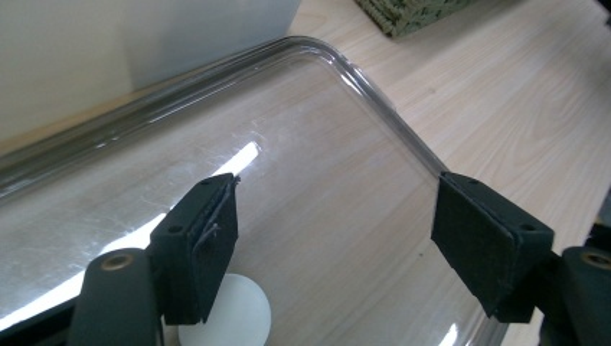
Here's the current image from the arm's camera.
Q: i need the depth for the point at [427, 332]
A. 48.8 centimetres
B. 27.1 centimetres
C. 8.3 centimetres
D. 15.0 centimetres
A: D
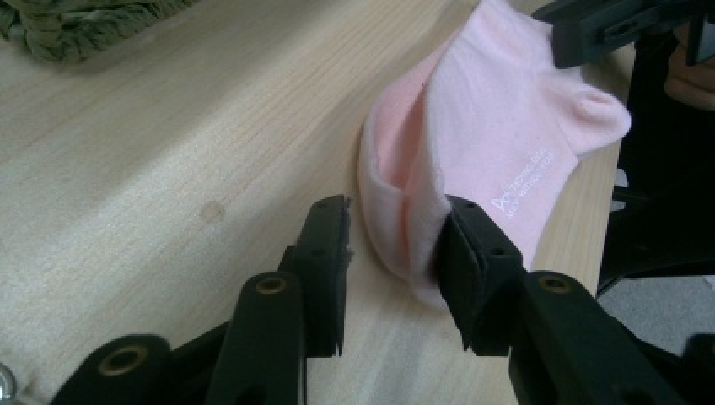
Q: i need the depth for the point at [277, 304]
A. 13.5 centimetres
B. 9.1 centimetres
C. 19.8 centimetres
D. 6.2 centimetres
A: D
